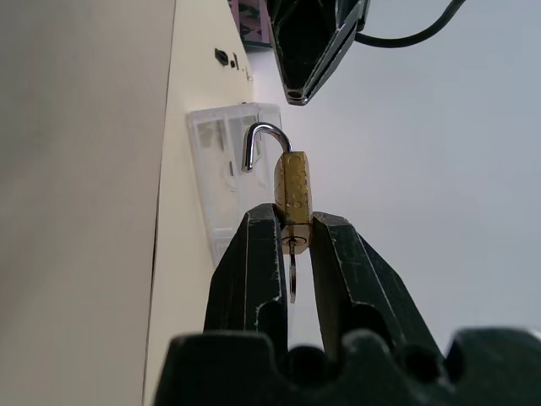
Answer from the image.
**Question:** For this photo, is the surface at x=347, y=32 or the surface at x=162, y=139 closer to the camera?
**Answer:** The surface at x=347, y=32.

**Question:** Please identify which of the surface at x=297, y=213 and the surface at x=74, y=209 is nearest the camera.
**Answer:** The surface at x=297, y=213.

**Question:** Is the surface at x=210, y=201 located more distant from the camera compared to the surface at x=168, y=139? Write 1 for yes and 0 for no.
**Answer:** 1

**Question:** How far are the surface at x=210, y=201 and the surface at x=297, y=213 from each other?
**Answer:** 32.2cm.

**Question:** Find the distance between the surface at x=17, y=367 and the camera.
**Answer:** 16.0cm.

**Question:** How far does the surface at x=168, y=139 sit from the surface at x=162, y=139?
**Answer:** 1.2cm.

